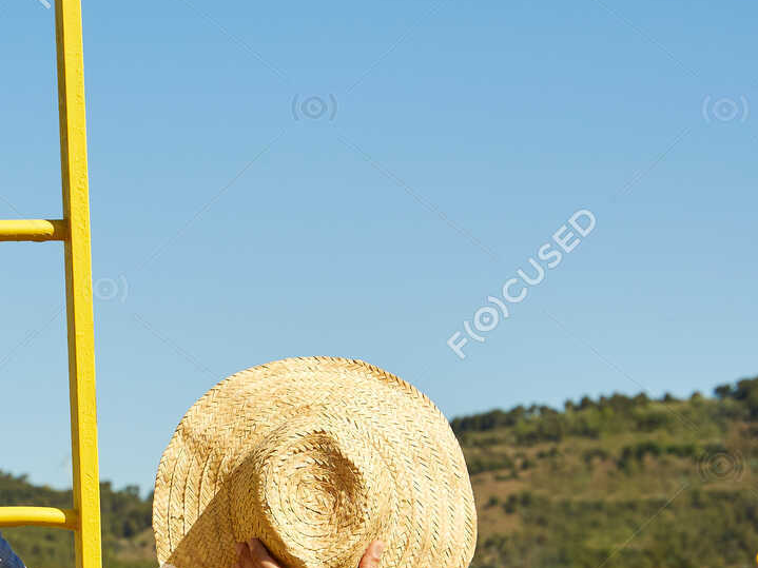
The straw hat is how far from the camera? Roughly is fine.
2.2 m.
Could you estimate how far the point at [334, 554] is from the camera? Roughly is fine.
2.2 m.
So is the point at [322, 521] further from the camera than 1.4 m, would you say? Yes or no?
Yes.
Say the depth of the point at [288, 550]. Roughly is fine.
2.2 m.
